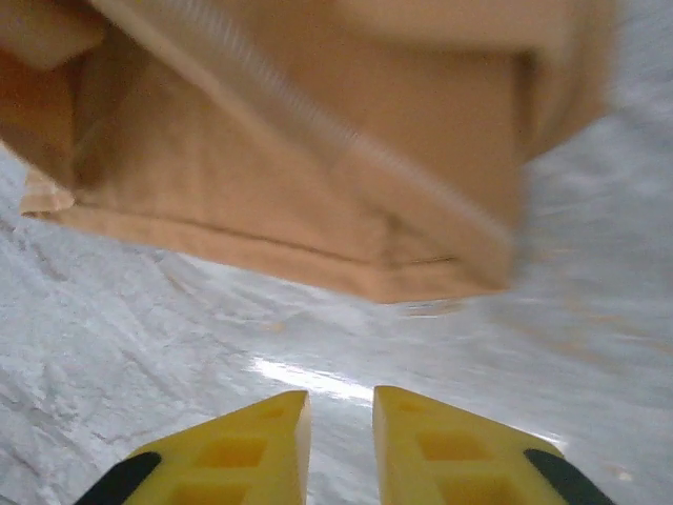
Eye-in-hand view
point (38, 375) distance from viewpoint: 26 cm
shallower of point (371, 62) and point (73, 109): point (371, 62)
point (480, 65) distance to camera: 16 cm
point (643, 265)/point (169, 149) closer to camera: point (643, 265)
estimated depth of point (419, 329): 18 cm
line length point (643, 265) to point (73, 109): 29 cm
